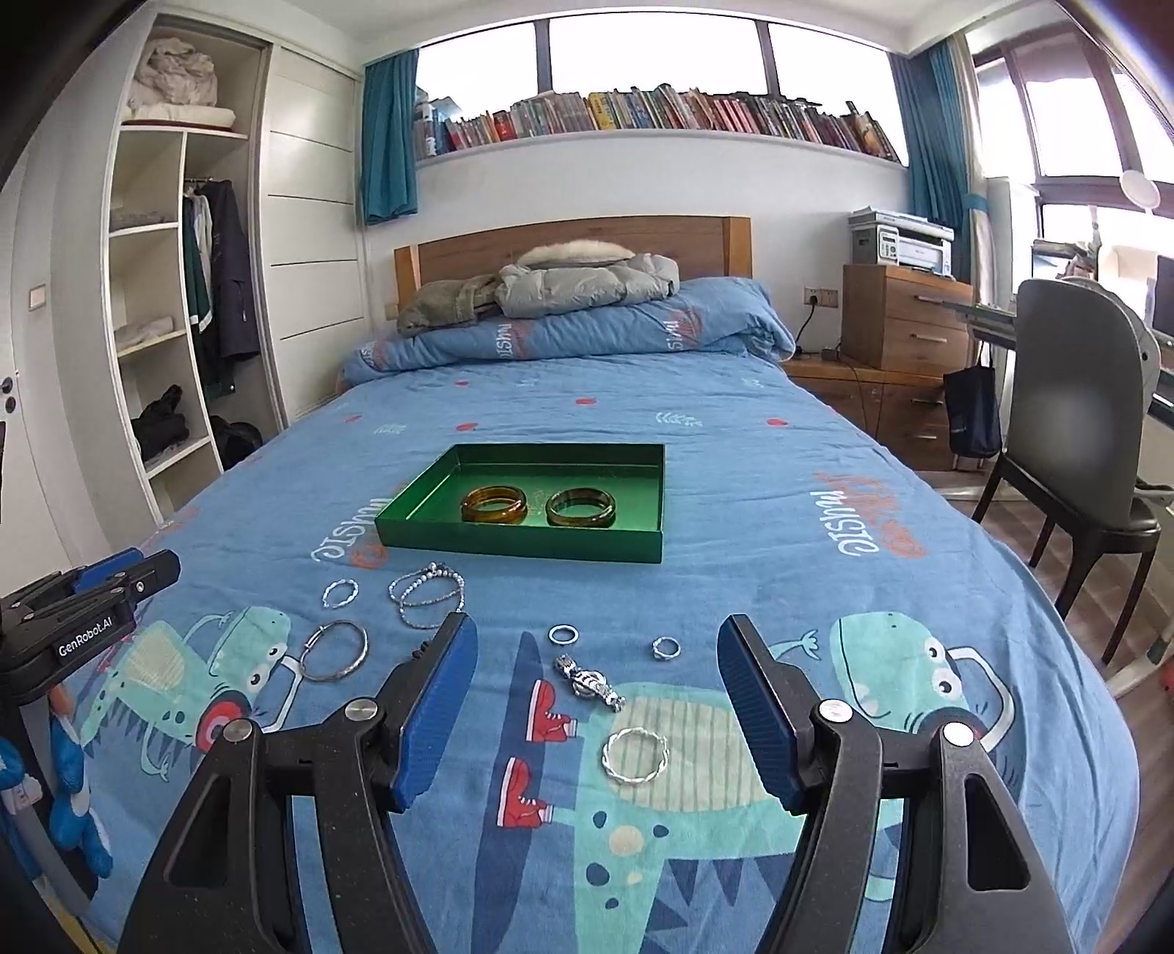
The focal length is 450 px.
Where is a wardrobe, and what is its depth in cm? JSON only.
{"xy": [279, 210], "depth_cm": 114.4}
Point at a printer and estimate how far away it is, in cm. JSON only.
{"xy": [882, 236], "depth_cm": 131.7}
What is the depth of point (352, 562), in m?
0.432
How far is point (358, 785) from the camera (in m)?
0.053
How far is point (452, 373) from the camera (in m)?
1.342
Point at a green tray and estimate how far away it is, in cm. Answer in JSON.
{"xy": [580, 461], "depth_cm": 61.5}
